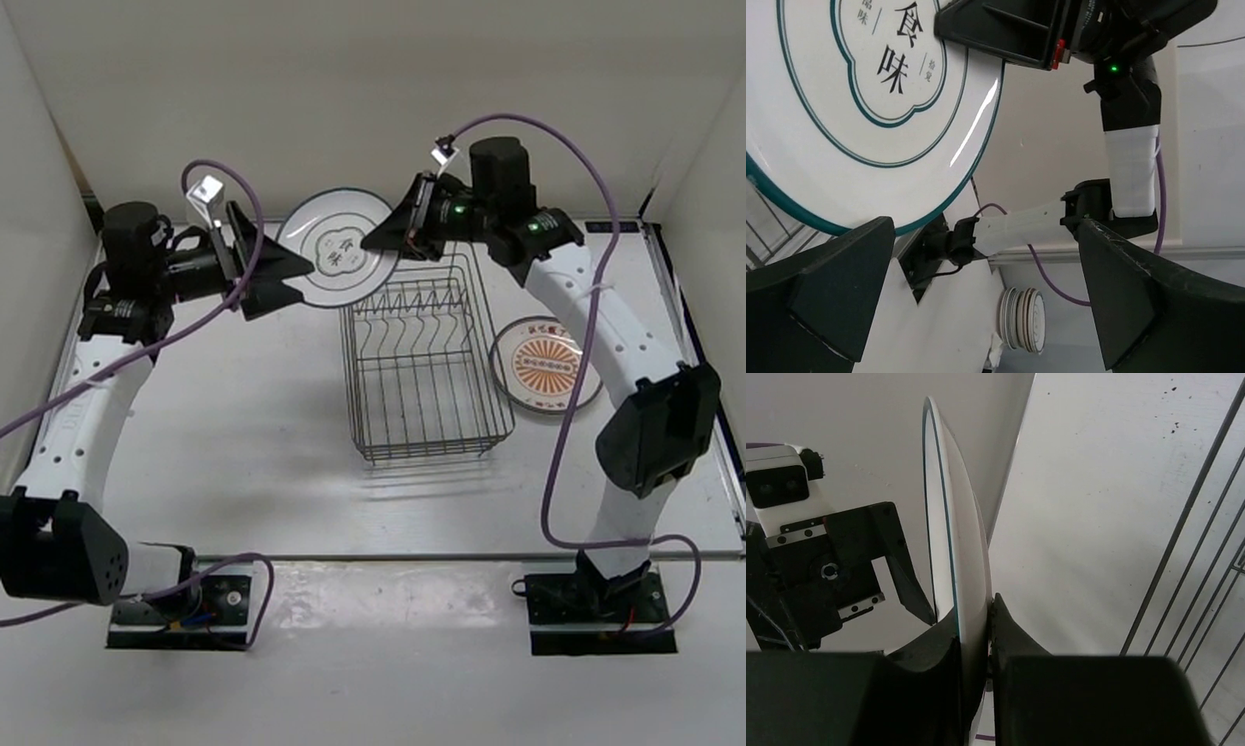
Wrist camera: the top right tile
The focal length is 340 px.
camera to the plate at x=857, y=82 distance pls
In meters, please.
Roughly 0.138 meters.
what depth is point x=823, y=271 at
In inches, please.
Roughly 3.6 inches.
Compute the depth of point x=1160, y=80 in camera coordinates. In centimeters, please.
Roughly 74.1 centimeters.
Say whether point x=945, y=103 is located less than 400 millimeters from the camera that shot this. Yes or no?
Yes.
